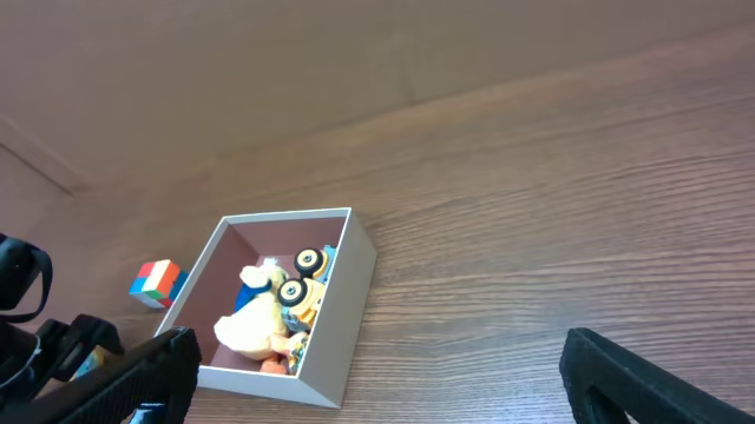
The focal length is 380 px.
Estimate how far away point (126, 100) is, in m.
0.731
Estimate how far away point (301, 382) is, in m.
0.325
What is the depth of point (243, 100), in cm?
71.4
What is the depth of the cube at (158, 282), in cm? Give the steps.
Physical span ≈ 7.2 cm
Endpoints: (146, 304), (170, 261)
Span in the image = √((170 − 146)² + (304 − 261)²) = 49 px
Distance from the camera = focal length × physical span / span in the image = 380 × 7.2 / 49 = 55.8 cm
